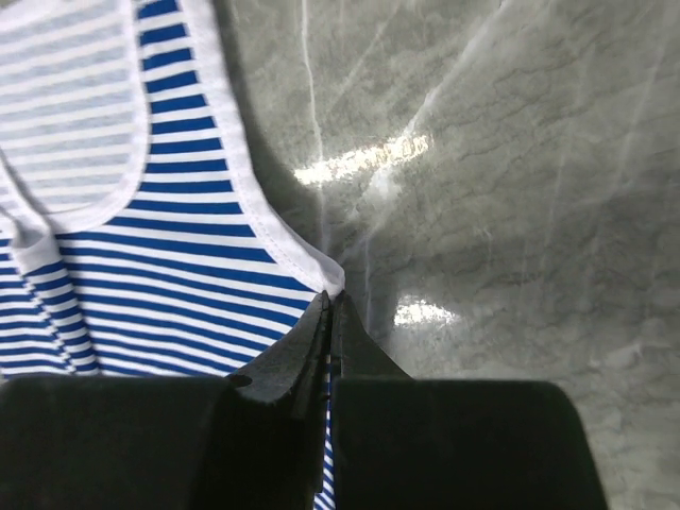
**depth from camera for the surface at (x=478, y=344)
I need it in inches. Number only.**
6.5

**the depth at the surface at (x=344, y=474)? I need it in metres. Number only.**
0.029

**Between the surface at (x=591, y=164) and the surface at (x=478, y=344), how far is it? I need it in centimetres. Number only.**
7.7

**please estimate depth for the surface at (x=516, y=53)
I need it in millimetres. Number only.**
132

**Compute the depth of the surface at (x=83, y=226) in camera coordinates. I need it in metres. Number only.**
0.227

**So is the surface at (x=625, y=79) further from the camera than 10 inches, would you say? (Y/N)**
N.

